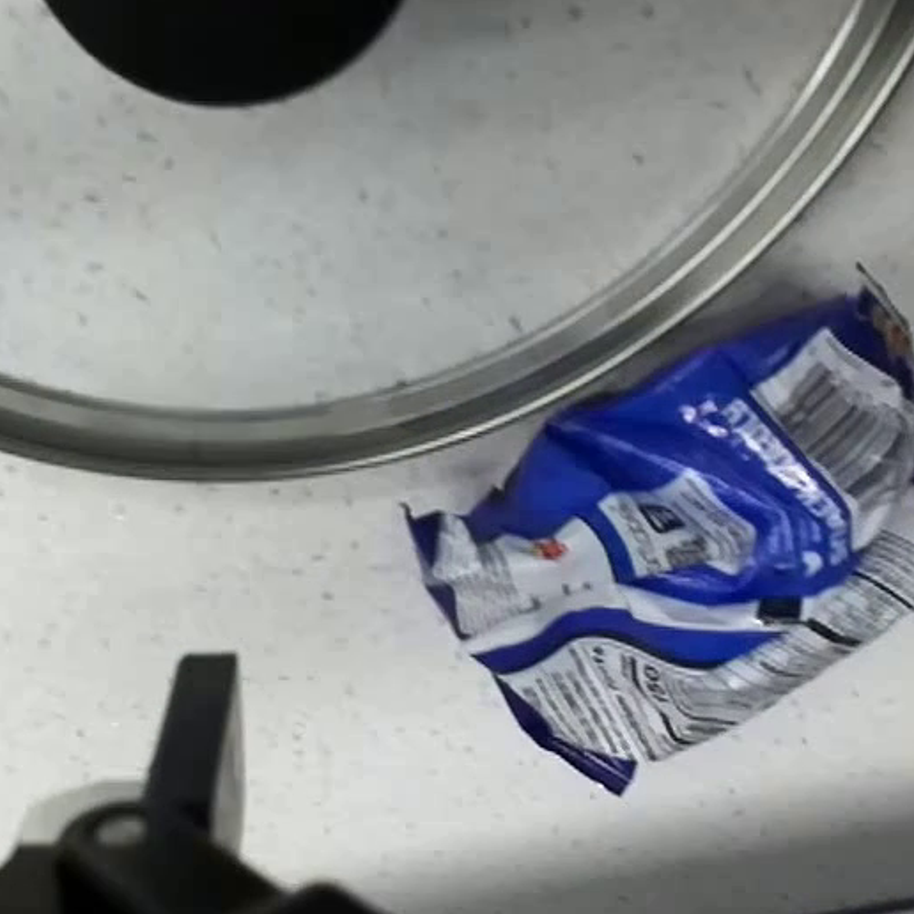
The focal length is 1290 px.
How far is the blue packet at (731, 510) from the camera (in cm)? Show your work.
Physical span ~ 8.3 cm
Opposite edges: (649, 378), (829, 666)
Apparent span = sqrt((829 - 649)**2 + (666 - 378)**2) = 340 px
Depth = focal length * physical span / apparent span = 1290 * 8.3 / 340 = 31.5 cm
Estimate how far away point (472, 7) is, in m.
0.25
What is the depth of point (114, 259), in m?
0.28
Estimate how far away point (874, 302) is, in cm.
24.9
